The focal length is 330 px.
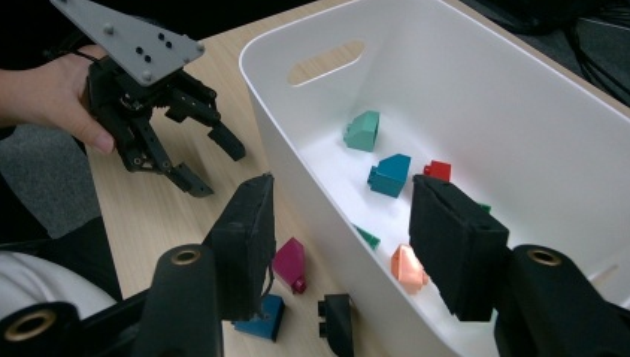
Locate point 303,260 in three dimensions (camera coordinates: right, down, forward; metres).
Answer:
(-0.009, 0.068, 0.271)

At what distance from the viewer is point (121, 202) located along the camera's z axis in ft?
1.11

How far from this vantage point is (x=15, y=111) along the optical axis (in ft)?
0.89

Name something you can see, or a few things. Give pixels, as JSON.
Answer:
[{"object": "bin wall", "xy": [297, 139]}]

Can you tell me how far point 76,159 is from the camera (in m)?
1.17

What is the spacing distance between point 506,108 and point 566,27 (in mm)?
1660

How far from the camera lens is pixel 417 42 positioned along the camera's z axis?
304 mm

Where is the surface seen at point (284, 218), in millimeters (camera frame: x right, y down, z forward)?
(-31, 40, 326)

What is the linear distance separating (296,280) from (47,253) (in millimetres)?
332

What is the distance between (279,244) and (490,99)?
226 mm

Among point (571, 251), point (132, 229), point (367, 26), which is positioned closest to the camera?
point (571, 251)

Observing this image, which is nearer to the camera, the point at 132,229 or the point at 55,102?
the point at 55,102

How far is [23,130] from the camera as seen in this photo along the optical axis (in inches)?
49.05

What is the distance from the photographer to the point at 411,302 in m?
0.14

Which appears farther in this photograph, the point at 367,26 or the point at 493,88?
the point at 367,26

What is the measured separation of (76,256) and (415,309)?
1.324 ft

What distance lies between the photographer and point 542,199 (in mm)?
265

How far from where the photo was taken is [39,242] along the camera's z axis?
40.3 cm
